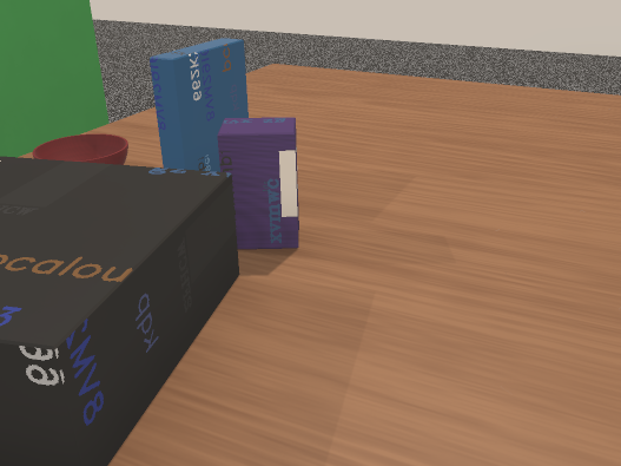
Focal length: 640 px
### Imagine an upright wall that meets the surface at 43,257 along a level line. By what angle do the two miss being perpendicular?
around 0 deg

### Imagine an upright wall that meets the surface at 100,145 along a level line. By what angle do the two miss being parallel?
around 20 deg

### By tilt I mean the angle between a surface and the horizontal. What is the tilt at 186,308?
around 90 deg

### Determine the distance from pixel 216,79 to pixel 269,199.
around 11.8 cm

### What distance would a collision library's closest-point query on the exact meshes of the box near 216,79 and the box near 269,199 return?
around 4.4 cm

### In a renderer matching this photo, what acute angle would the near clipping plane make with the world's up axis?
around 26 deg

